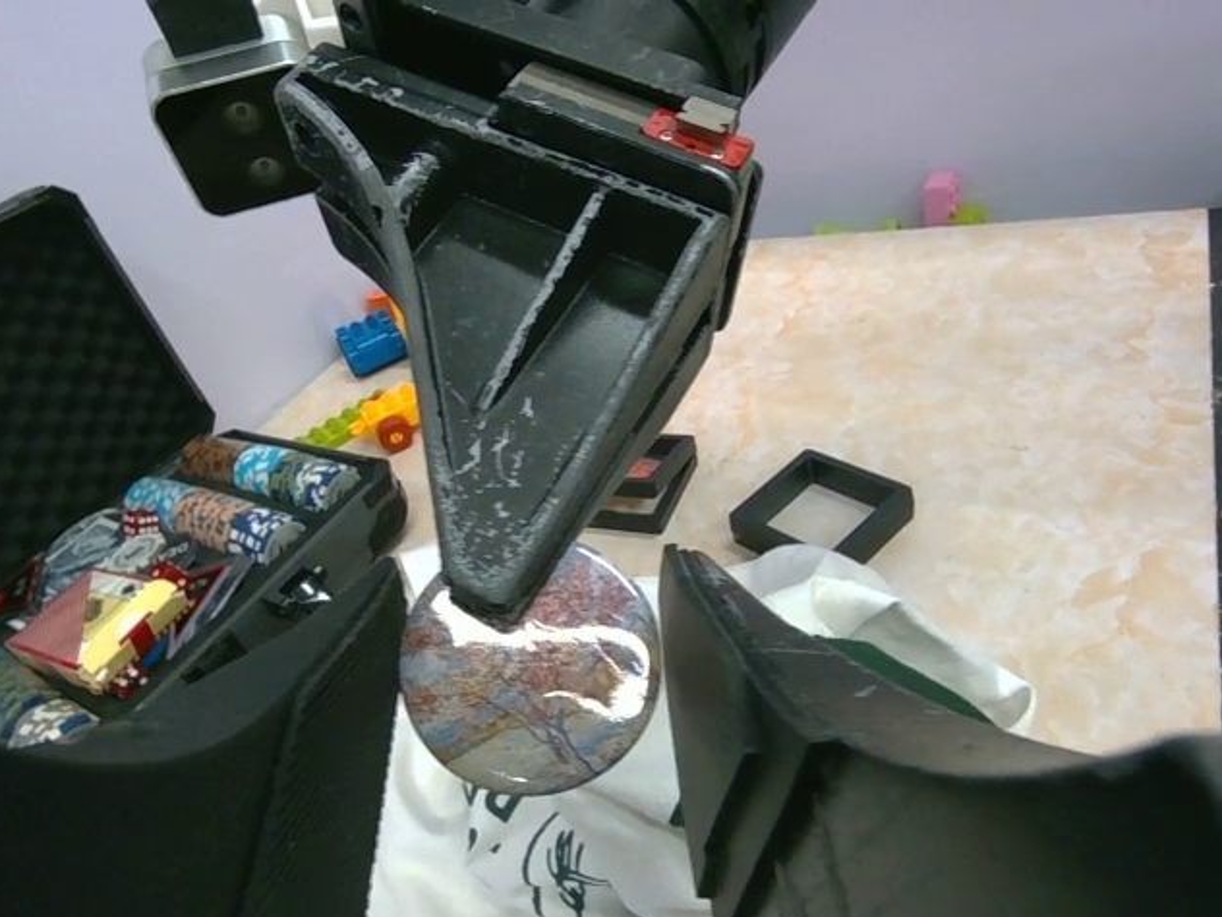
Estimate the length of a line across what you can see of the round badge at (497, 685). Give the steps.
Actual size ~ 4.1 cm
Opposite edges: (408, 707), (657, 646)
Size in pixels = sqrt((657 - 408)**2 + (707 - 646)**2) = 256 px
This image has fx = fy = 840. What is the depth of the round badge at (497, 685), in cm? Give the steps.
Distance = focal length * actual size / size in pixels = 840 * 4.1 / 256 = 13.5 cm
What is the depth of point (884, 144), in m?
0.730
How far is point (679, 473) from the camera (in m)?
0.522
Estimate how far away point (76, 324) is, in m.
0.575
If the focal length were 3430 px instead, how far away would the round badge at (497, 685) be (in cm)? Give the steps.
Distance = focal length * actual size / size in pixels = 3430 * 4.1 / 256 = 54.9 cm
